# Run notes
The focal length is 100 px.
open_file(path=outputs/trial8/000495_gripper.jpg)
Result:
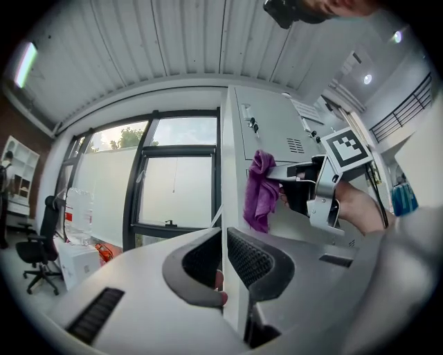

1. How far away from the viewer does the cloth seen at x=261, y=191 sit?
0.21 m
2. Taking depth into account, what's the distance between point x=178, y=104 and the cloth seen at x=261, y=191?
1.59 m
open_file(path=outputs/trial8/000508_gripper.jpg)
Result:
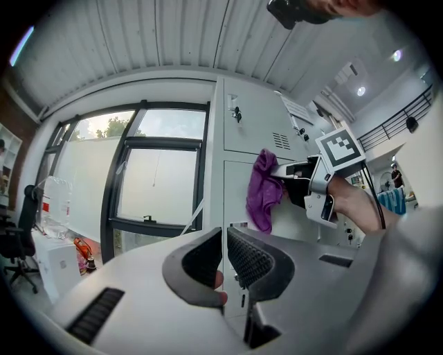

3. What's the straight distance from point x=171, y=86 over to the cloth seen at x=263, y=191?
1.53 m
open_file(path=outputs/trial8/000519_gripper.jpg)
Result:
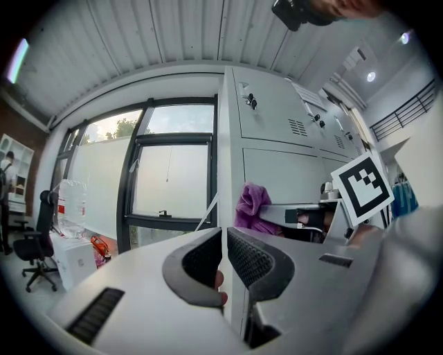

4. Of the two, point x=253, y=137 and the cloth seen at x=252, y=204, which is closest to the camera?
the cloth seen at x=252, y=204
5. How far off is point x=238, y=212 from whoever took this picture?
0.17 m
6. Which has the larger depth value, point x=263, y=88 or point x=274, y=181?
point x=263, y=88
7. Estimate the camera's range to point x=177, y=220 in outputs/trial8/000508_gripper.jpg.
0.81 m
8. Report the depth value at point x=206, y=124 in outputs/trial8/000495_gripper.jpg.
1.31 m
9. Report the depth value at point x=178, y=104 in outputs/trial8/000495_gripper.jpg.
1.21 m
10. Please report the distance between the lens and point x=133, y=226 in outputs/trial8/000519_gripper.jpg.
0.80 m
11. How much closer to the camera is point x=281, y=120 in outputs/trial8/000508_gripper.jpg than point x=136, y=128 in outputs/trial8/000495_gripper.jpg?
0.86 m
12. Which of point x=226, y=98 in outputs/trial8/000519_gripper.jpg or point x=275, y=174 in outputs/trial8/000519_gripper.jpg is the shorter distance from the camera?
point x=275, y=174 in outputs/trial8/000519_gripper.jpg
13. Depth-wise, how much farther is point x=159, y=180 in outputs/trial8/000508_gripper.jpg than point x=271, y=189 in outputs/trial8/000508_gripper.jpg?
0.65 m
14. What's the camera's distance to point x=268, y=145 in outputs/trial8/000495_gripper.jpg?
0.32 m
